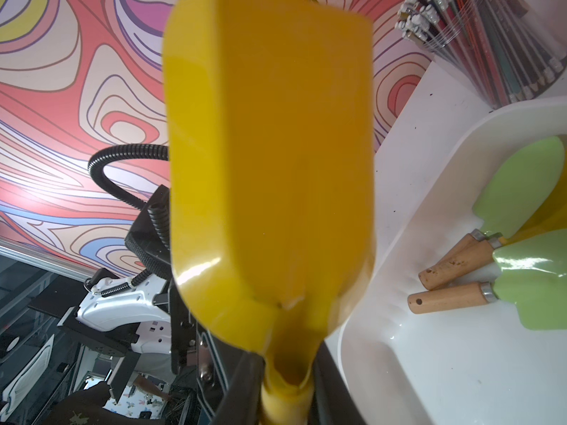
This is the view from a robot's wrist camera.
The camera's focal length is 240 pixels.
- the spot at column 417, row 380 camera distance: 11.3 inches.
- the spot at column 29, row 193 camera distance: 23.6 inches.
- the spot at column 157, row 47 camera distance: 20.0 inches.
